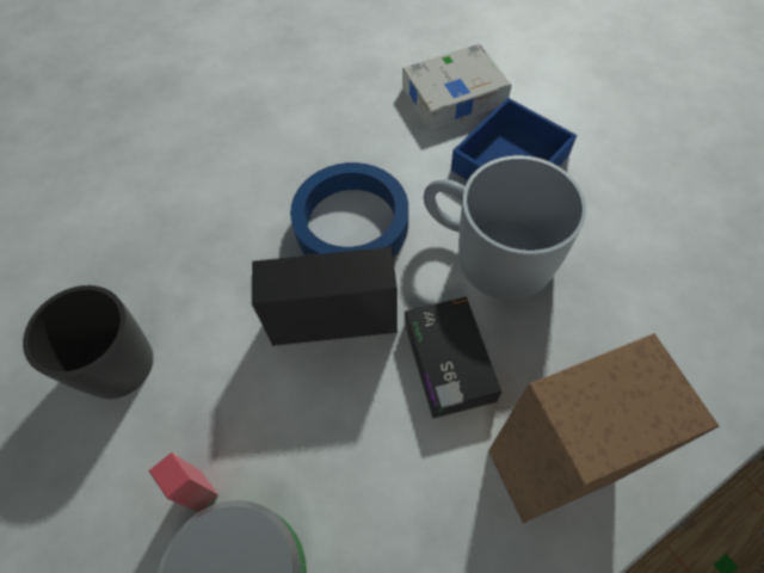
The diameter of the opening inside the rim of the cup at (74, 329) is 6.0 centimeters.
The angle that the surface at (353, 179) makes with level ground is 90°.
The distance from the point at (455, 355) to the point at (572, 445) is 15.4 centimeters.
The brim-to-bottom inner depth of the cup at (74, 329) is 6.3 centimeters.
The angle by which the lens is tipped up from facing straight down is 29°.
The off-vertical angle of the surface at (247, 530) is 90°.
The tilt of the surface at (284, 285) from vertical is 90°.
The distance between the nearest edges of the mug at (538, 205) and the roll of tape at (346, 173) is 1.5 centimeters.
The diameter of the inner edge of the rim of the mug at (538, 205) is 8.1 centimeters.
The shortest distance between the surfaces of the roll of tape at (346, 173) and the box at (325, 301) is 2.3 centimeters.
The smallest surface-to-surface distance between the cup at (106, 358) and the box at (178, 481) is 7.7 centimeters.
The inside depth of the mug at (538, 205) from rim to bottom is 7.3 centimeters.
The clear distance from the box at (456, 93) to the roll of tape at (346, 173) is 7.9 centimeters.
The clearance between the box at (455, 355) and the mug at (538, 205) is 1.9 centimeters.
